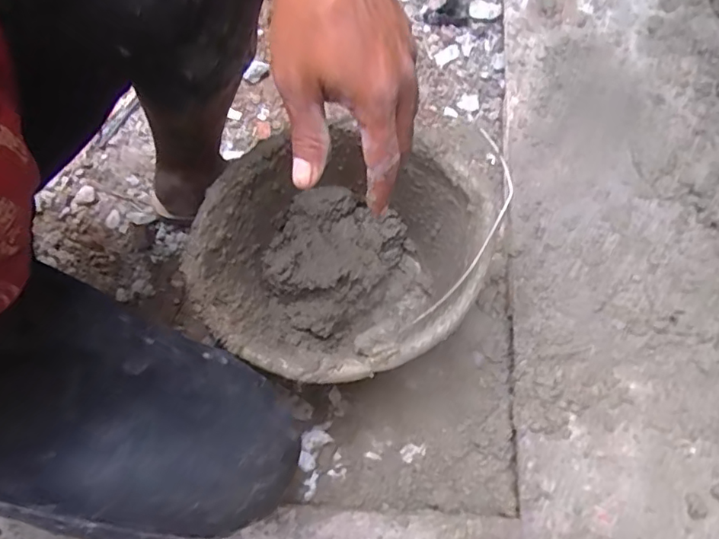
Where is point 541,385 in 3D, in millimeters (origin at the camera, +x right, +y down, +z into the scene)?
(217, 138, 661)

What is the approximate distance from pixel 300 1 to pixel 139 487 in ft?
1.206

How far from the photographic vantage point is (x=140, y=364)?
47.2 cm

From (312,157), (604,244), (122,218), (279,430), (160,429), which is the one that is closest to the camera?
(312,157)

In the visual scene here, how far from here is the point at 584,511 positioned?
2.017 feet

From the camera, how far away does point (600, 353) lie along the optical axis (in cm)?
67.3

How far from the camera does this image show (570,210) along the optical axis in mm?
737

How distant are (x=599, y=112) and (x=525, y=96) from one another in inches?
4.05

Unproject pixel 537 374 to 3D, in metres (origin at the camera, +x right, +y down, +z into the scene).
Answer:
(0.213, 0.126, 0.667)

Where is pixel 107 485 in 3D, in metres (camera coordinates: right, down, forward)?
(-0.194, 0.166, 0.427)

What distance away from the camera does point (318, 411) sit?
71.2 cm

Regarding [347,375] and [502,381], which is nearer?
[347,375]

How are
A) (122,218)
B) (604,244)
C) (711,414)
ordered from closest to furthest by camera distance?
(711,414), (604,244), (122,218)

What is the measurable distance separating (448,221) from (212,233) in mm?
266

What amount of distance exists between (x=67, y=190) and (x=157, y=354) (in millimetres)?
504

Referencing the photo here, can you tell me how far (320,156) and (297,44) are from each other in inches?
2.67

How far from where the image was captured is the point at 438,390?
2.321ft

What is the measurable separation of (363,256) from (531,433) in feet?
0.951

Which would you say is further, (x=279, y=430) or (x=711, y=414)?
(x=711, y=414)

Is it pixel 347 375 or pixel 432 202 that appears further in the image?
pixel 432 202

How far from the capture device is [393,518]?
62.6 cm

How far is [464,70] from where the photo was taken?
0.885 m

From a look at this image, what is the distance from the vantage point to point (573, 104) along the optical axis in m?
0.781
